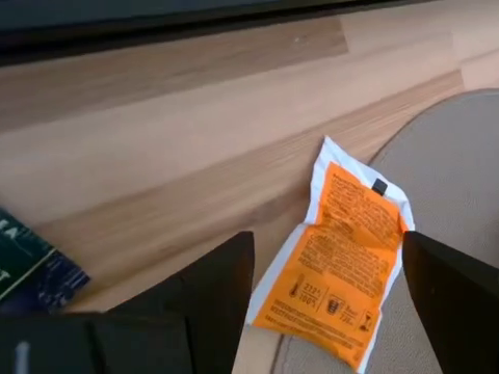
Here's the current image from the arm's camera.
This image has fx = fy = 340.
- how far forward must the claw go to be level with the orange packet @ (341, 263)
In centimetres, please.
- 1.5cm
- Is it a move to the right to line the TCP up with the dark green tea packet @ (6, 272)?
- nope
